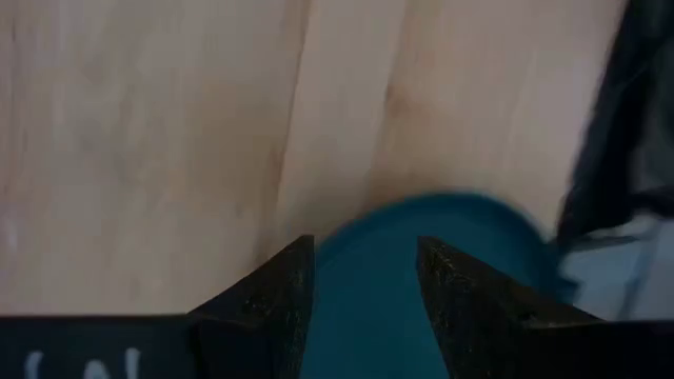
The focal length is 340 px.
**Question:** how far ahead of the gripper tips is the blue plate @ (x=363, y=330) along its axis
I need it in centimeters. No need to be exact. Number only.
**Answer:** 6

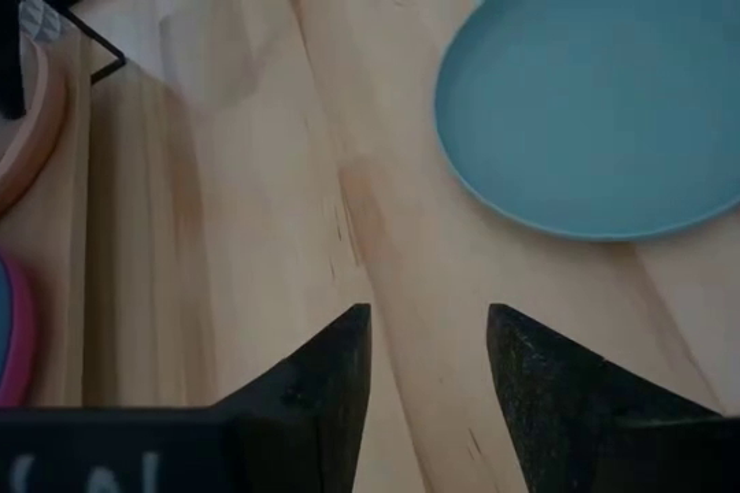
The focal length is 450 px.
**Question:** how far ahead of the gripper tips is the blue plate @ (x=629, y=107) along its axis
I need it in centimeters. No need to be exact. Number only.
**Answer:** 16

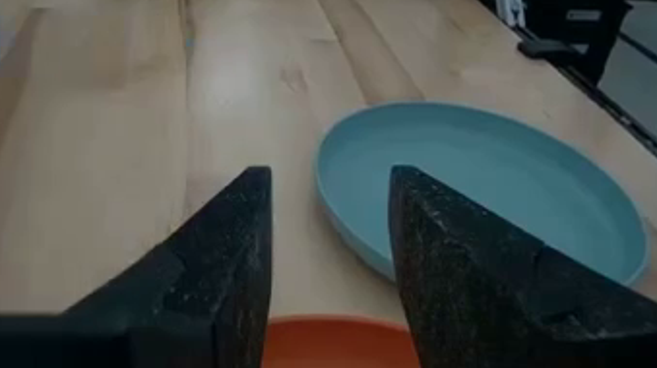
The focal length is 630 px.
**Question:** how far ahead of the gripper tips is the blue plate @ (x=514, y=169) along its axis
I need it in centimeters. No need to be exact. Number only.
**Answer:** 27

